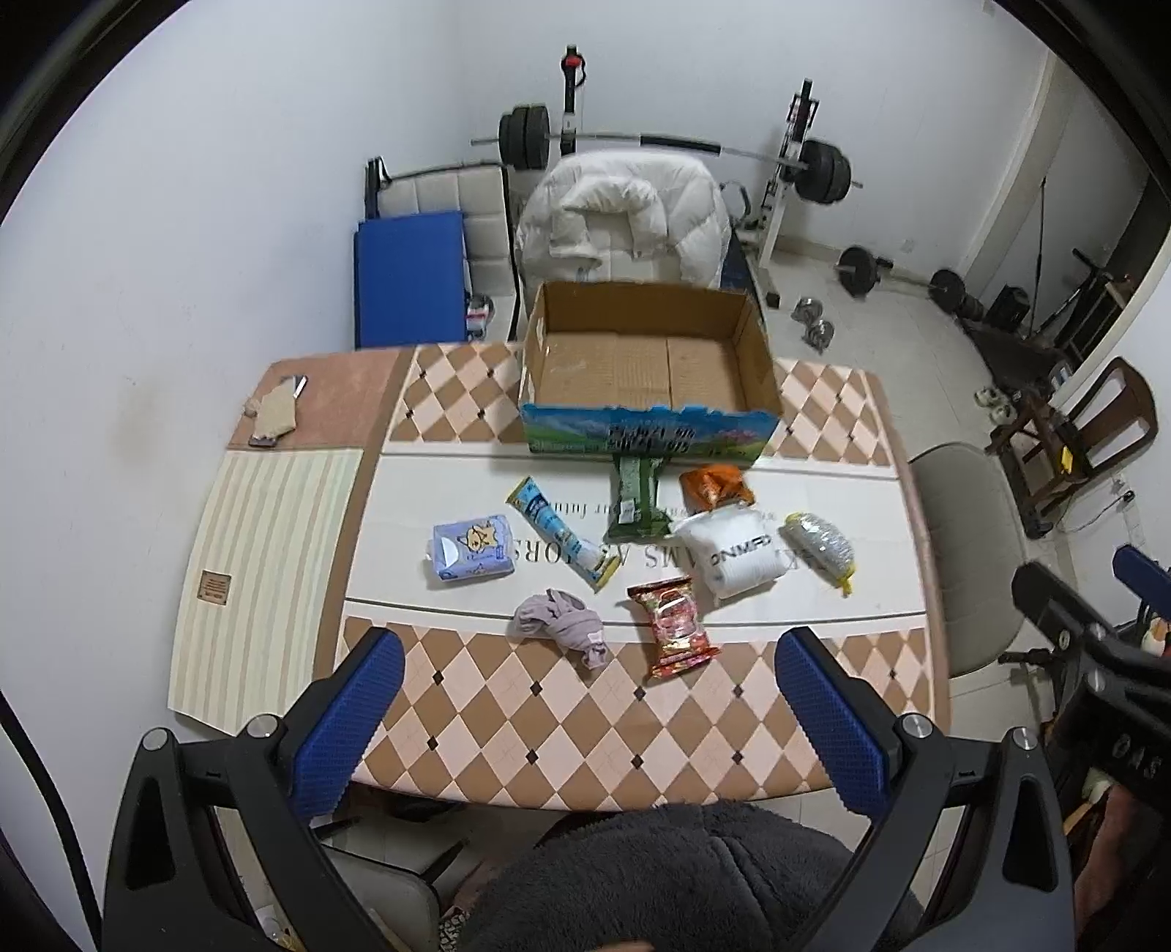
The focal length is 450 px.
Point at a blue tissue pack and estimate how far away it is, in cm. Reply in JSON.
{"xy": [470, 548], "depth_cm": 53.5}
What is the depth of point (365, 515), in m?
0.578
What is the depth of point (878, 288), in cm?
204.4
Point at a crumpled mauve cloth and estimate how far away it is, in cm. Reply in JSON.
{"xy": [562, 625], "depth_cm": 48.4}
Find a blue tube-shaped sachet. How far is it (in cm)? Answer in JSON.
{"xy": [562, 533], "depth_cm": 54.1}
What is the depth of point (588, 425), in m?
0.554
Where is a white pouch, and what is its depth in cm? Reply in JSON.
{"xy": [734, 551], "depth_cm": 49.8}
